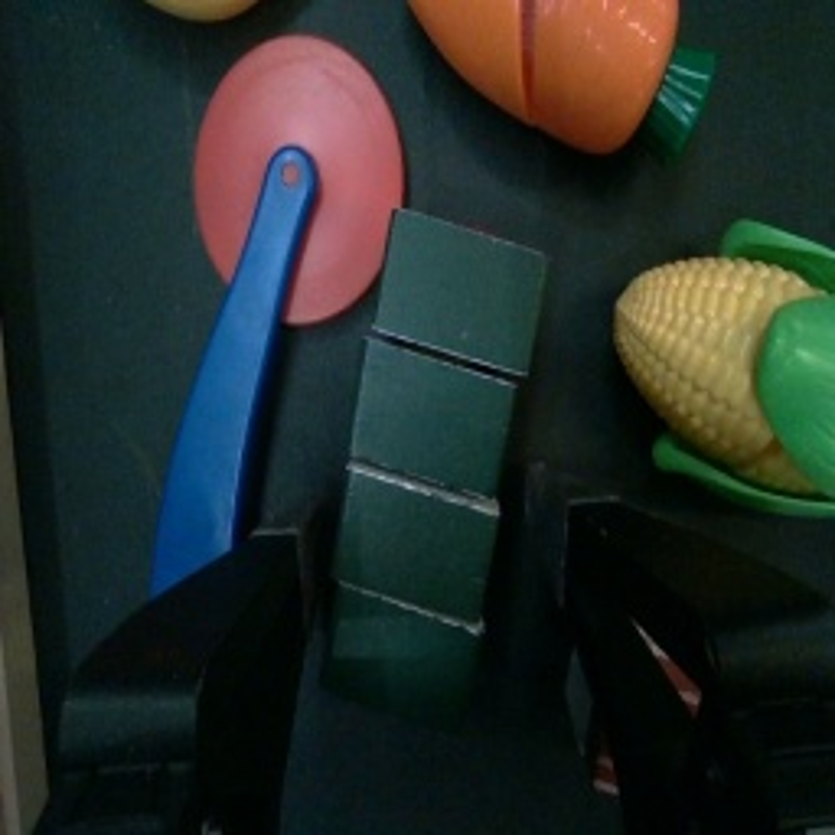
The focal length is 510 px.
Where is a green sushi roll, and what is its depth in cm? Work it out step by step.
Pixel: (425, 425)
Opposite edges: (350, 454), (498, 480)
Apparent size = √((498 − 350)² + (480 − 454)²) = 150 px
Actual size ≈ 3.4 cm
Depth = focal length × actual size ÷ apparent size = 510 × 3.4 ÷ 150 = 11.6 cm
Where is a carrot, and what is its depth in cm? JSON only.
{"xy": [552, 60], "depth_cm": 11.5}
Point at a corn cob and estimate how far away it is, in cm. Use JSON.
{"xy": [728, 353], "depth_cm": 11.0}
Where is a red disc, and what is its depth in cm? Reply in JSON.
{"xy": [350, 171], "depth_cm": 13.6}
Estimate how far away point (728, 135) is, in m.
0.14
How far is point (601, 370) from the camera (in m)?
0.15
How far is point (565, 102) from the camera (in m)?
0.12
